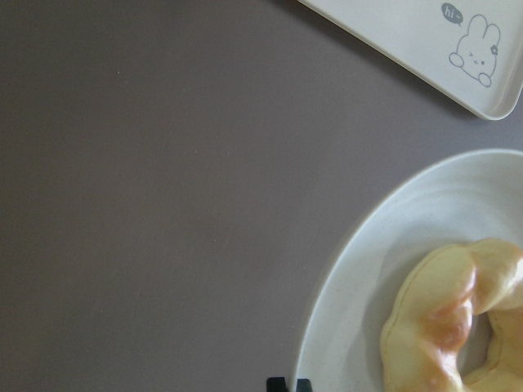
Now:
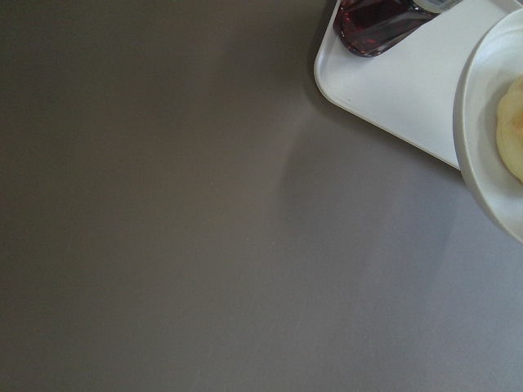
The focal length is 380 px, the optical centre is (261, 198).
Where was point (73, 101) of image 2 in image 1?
out of view
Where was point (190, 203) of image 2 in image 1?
[88, 94]
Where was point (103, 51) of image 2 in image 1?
out of view
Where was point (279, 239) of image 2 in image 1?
[201, 147]
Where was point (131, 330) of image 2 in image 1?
[12, 240]
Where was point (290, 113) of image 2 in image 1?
out of view
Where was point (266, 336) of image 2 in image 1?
[183, 258]
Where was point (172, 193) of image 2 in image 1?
[64, 79]
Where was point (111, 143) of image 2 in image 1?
out of view
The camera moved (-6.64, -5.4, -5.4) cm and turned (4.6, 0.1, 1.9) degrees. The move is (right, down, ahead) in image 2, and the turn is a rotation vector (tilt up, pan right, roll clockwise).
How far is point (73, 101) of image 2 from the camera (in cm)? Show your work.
In image 1: out of view, so can't triangulate
Depth ≈ 30.9 cm
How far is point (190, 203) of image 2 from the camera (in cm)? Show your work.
In image 1: (88, 94)
Lens distortion: small
Without the rotation = (88, 94) rotated by (-4.6, -0.1, -1.9) degrees = (87, 132)
Disparity in x = 87 − 190 = -103 px
Pixels from centre = 87 − 261 = -174 px
Depth = (focal length × move right − pixels from centre × move ahead) / disparity = (380 × (-6.64) − (-174) × (-5.4)) / (-103) = (-2523.2 − 939.6) / (-103) = -3462.8 / (-103) = 33.6 cm
